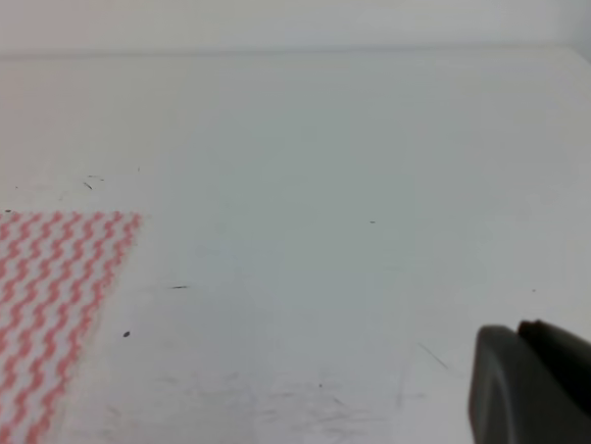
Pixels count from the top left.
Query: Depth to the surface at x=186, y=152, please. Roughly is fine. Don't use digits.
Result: five hundred nine millimetres
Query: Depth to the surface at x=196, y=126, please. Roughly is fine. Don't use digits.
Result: five hundred fifty-two millimetres
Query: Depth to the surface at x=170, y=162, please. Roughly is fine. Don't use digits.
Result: four hundred ninety-three millimetres
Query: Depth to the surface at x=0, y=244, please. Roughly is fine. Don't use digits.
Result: three hundred ninety-four millimetres
